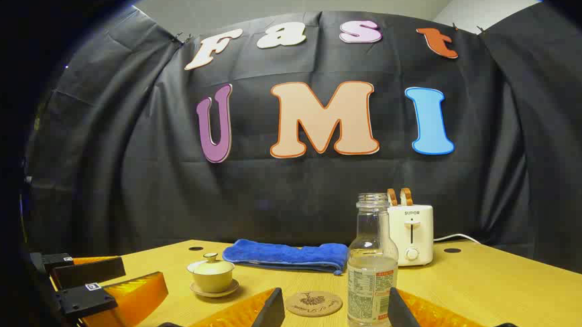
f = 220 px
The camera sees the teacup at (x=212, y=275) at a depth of 31.6 centimetres.
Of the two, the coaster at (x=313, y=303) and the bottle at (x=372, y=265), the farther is the coaster.
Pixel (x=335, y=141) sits 77.6 centimetres from the camera.
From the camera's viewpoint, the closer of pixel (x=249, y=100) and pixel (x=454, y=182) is pixel (x=454, y=182).
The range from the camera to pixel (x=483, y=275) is 26.3 centimetres.
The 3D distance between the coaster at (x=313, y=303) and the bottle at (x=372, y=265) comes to 17.9 centimetres.
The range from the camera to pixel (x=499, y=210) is 52.8 centimetres.
